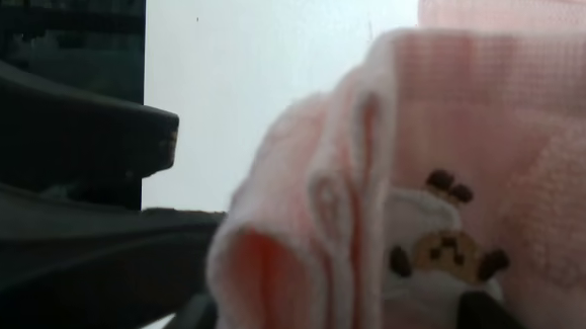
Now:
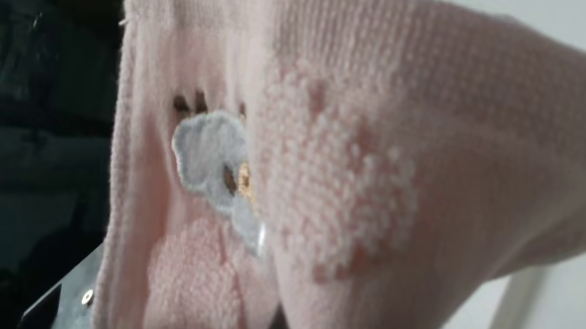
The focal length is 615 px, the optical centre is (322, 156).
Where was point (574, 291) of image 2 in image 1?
out of view
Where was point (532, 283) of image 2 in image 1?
out of view
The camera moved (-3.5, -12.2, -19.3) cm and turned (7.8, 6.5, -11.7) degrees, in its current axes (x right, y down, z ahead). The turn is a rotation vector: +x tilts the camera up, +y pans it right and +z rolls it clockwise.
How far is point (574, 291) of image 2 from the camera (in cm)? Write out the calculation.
Same point in image 1: out of view, so can't triangulate
Depth by eye: about 30.1 cm
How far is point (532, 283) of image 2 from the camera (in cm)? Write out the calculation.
Same point in image 1: out of view, so can't triangulate
Depth by eye: about 31.9 cm
